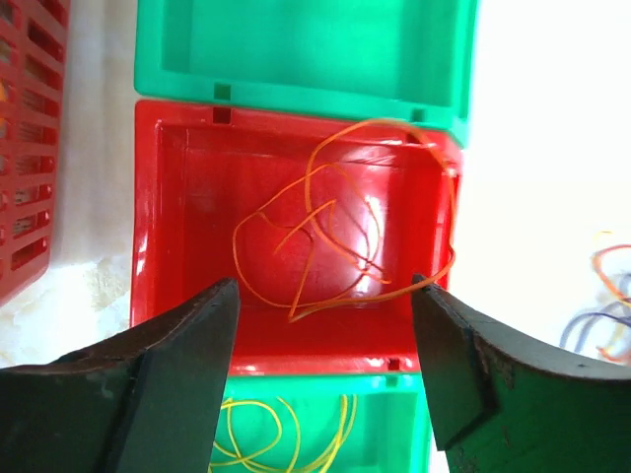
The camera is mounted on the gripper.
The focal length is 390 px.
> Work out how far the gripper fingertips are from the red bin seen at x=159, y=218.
Approx. 0.077 m.
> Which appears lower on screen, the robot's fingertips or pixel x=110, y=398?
Pixel x=110, y=398.
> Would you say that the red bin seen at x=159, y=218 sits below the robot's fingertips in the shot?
No.
